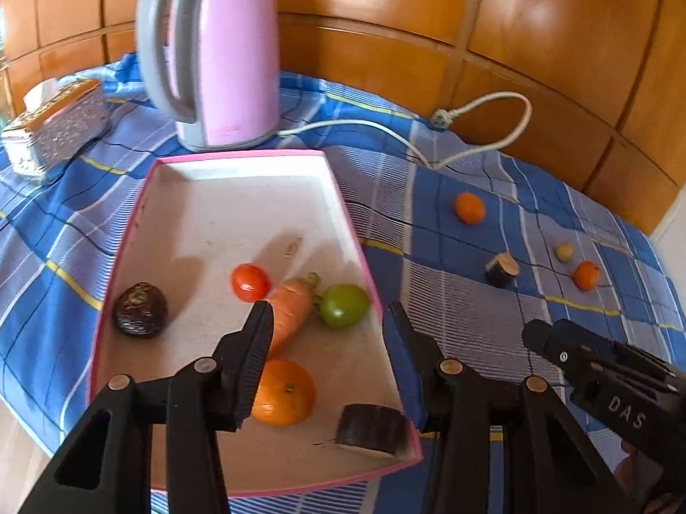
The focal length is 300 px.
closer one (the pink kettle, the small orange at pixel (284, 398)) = the small orange
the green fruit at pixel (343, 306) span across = 34 millimetres
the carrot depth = 186 millimetres
